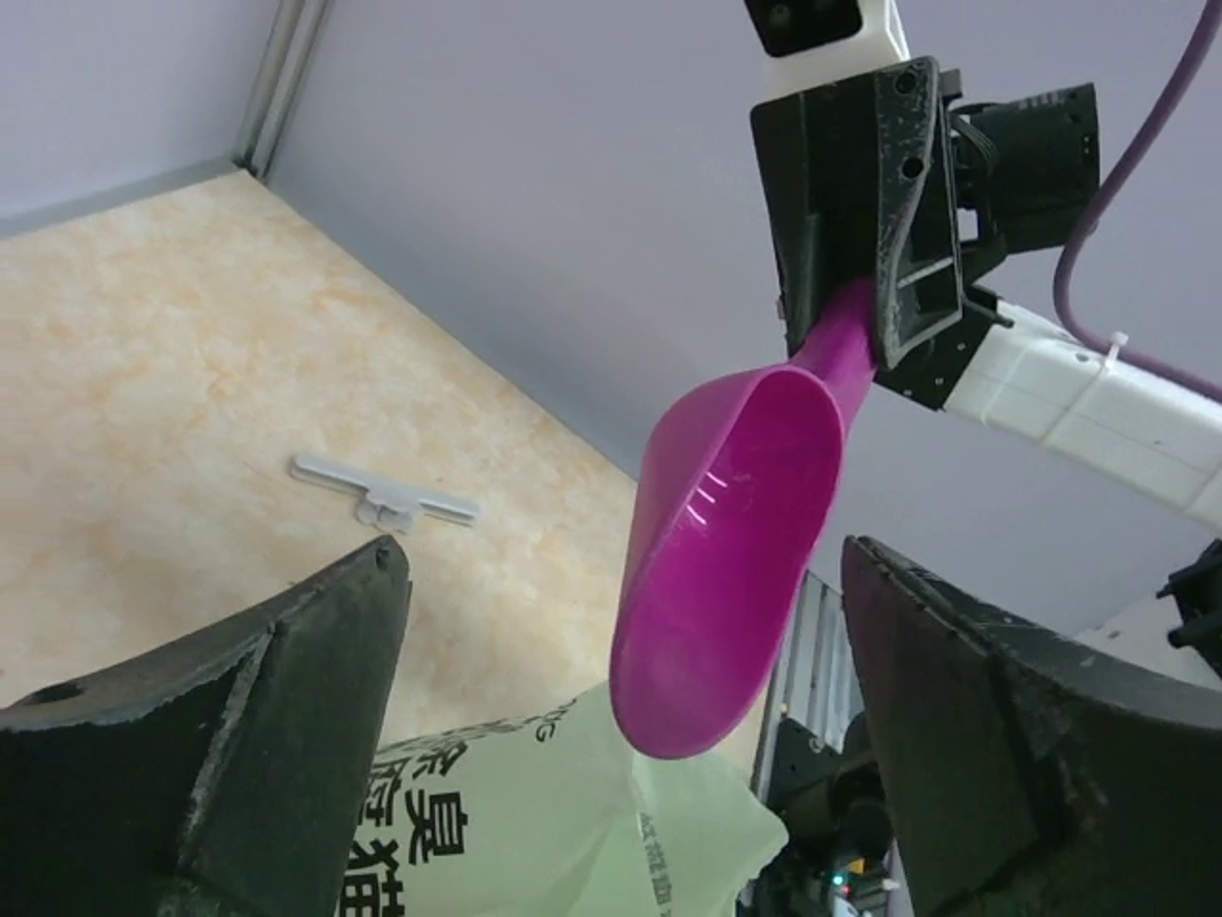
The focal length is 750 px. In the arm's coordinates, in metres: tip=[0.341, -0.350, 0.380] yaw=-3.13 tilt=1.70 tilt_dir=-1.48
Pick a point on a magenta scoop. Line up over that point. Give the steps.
Magenta scoop: at (739, 472)
Spot straight below the gripper: below the picture
Offset right in the picture ≈ 0.048 m
Offset up in the picture ≈ 0.065 m
Picture right, in the arm's axes = (cos(yaw), sin(yaw)) = (cos(-3.13), sin(-3.13)) = (-1.000, -0.012)
Picture up, in the arm's axes = (-sin(yaw), cos(yaw)) = (0.012, -1.000)
Move = offset right × picture right + offset up × picture up = 0.048 × (-1.000, -0.012) + 0.065 × (0.012, -1.000) = (-0.047, -0.066) m
Goal = tip + move = (0.341, -0.350) + (-0.047, -0.066) = (0.294, -0.416) m
Length of the move = √((-0.047)² + (-0.066)²) = 0.081 m
Lined up already (within 0.02 m)? 0.081 ≥ 0.02, so no
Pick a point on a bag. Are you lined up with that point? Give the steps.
Bag: at (537, 816)
Spot straight below the gripper: below the picture
Offset right in the picture ≈ 0.037 m
Offset up in the picture ≈ -0.002 m
Picture right, in the arm's axes = (cos(yaw), sin(yaw)) = (cos(-3.13), sin(-3.13)) = (-1.000, -0.012)
Picture up, in the arm's axes = (-sin(yaw), cos(yaw)) = (0.012, -1.000)
Move = offset right × picture right + offset up × picture up = 0.037 × (-1.000, -0.012) + (-0.002) × (0.012, -1.000) = (-0.037, 0.002) m
Goal = tip + move = (0.341, -0.350) + (-0.037, 0.002) = (0.304, -0.348) m
Length of the move = √((-0.037)² + 0.002²) = 0.037 m
Lined up (within 0.02 m)? 0.037 ≥ 0.02, so no
